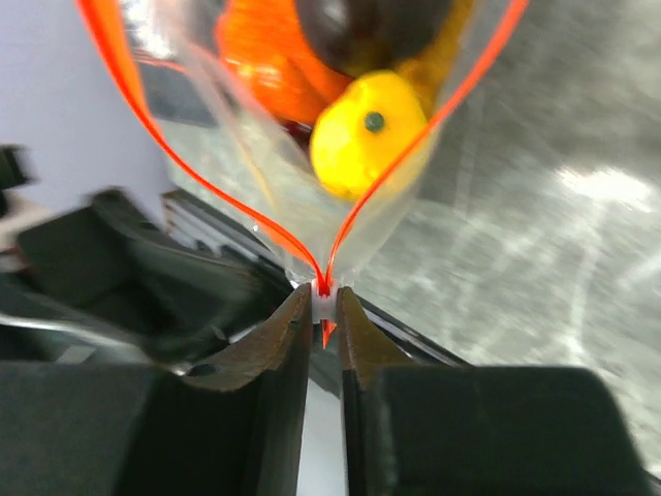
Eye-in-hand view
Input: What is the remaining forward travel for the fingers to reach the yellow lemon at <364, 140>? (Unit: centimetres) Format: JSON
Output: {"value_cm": 6.5}
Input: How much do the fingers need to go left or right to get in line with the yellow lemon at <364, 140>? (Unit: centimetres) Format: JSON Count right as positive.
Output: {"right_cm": 1.6}
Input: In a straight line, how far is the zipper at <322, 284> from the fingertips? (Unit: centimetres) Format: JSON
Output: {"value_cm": 0.9}
